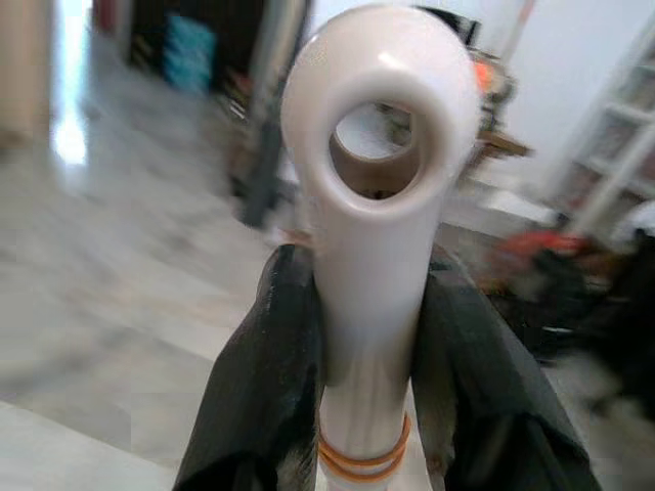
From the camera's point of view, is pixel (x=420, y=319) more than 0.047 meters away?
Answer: Yes
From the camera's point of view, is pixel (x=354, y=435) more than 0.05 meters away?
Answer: Yes
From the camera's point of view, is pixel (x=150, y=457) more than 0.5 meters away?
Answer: Yes
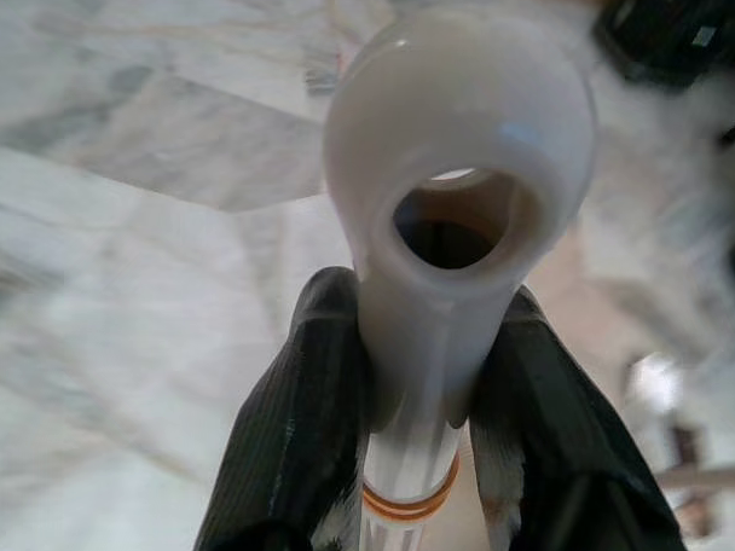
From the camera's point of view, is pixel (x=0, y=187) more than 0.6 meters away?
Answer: Yes
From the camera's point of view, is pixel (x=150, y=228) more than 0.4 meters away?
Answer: Yes
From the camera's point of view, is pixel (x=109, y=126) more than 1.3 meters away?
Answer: No
